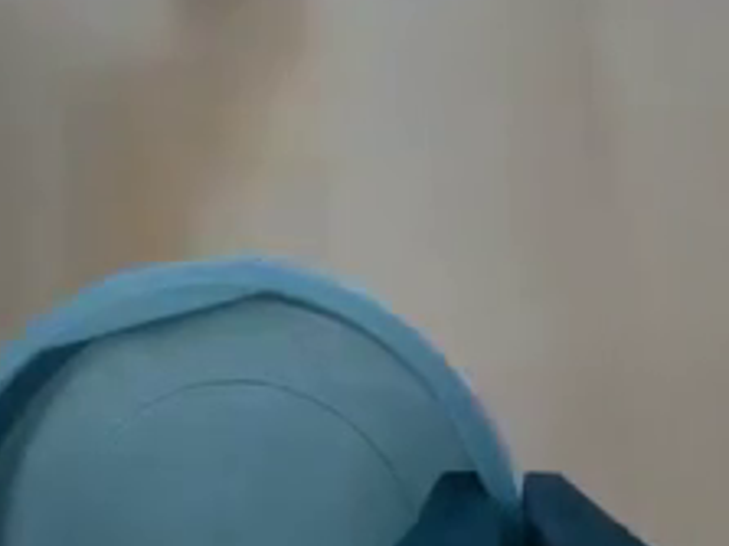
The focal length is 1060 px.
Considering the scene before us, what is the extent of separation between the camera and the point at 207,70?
36.9cm

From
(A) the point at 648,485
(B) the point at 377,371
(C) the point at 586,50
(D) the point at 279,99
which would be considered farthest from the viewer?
(D) the point at 279,99

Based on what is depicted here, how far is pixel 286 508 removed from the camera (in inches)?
4.57

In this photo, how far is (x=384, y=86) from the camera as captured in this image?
350 millimetres

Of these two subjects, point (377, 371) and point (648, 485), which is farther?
point (648, 485)

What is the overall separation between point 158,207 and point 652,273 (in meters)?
0.166

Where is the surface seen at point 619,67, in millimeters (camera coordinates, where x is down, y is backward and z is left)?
(-64, -330, -79)

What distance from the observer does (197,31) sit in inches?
14.64

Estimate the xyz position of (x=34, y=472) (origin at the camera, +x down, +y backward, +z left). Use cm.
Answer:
(2.3, -12.3, 3.8)

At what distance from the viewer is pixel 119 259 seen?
368 mm

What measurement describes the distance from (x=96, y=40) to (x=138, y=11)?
1.9 centimetres

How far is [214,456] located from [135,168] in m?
0.266

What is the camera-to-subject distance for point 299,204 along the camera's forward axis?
353mm

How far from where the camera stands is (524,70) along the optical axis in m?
0.338

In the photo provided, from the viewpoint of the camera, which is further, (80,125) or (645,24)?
(80,125)

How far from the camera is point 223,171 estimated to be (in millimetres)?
362

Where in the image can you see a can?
[204, 524]

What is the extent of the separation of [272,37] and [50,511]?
265 mm
